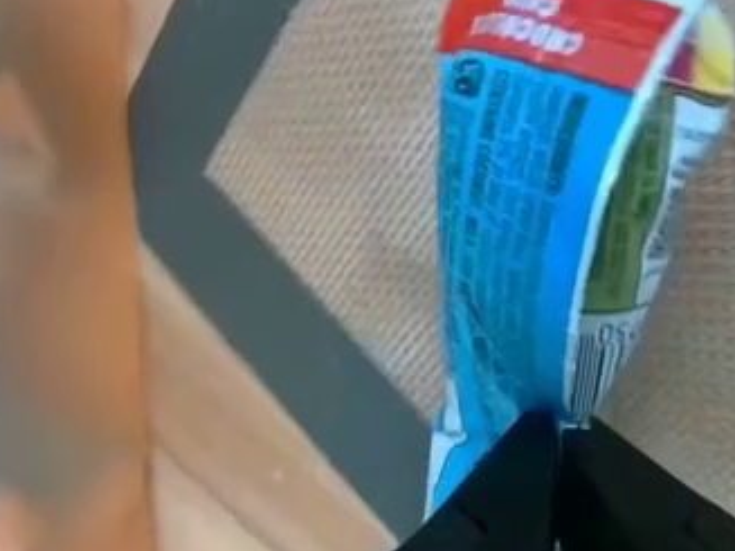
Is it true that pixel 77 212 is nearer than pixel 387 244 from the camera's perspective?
No

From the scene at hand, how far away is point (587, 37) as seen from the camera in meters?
0.090

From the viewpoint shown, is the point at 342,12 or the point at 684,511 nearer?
the point at 684,511

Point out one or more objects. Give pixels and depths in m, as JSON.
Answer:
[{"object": "granola bar", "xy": [554, 176], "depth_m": 0.093}]

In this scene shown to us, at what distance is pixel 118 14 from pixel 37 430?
8.8 centimetres

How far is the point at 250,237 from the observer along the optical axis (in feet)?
0.502

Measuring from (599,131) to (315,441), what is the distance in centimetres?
9.1

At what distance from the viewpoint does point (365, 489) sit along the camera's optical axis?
146mm

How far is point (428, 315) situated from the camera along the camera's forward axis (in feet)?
0.434

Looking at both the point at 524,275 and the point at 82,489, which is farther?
the point at 82,489

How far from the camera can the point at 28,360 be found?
16.3cm

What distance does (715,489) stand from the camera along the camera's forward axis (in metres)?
0.106

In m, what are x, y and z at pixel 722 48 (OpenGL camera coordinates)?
(0.046, 0.029, -0.089)

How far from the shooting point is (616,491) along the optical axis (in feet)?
0.239

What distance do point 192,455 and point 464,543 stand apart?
0.397 ft

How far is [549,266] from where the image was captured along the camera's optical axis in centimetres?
9.6

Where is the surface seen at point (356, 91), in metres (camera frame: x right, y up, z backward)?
(-0.001, 0.033, -0.134)

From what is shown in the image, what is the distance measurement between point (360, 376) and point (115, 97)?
78 millimetres
